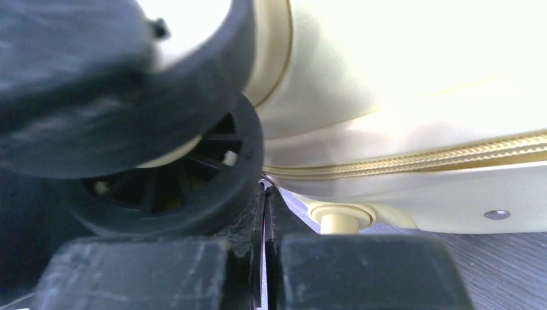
(1) Scanning sideways across the image, starting from which edge, right or left, would the caster wheel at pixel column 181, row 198 turn up later? Answer in JSON.
Solution: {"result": "right"}
(2) Is a small rightward camera yaw a good way to centre the caster wheel? Answer in JSON.
Solution: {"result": "no"}
